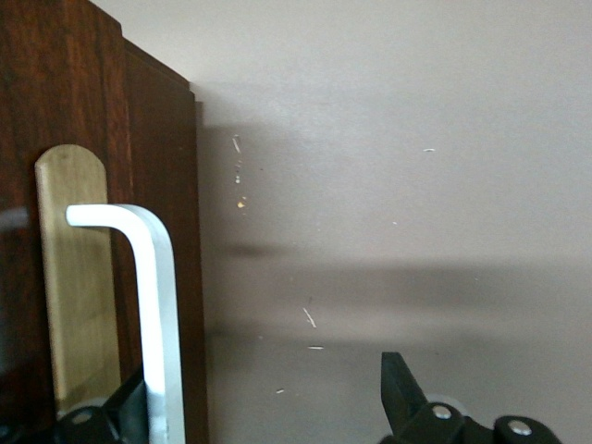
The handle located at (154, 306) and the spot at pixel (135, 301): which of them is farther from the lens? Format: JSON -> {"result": "spot at pixel (135, 301)"}
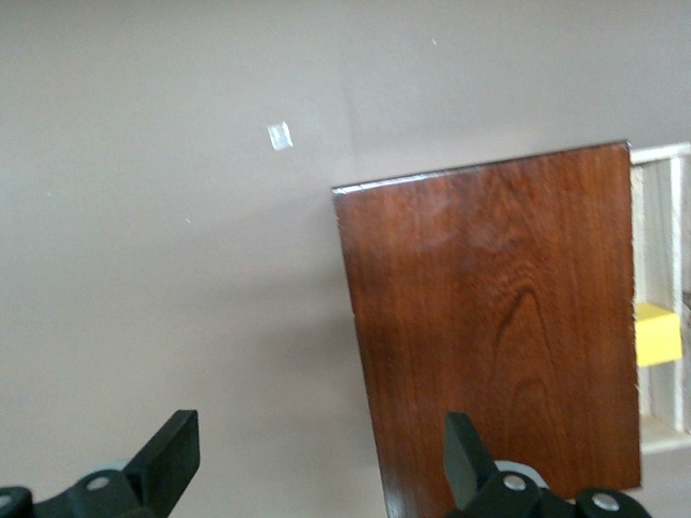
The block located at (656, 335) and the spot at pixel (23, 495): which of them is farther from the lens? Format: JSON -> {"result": "block located at (656, 335)"}
